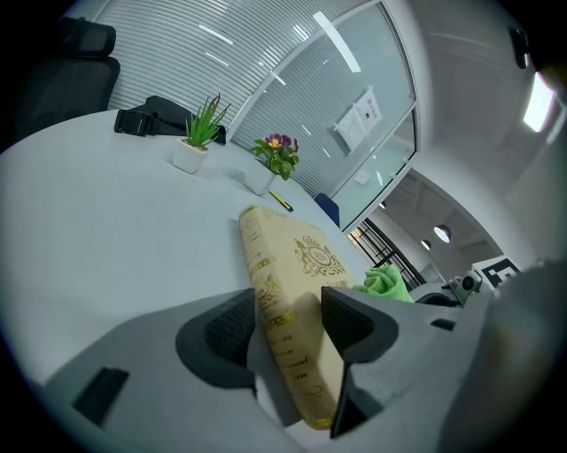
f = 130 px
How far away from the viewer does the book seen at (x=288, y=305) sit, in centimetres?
8.7 cm

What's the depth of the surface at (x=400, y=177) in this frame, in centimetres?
161.9 cm

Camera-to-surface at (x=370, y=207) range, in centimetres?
186.2 cm

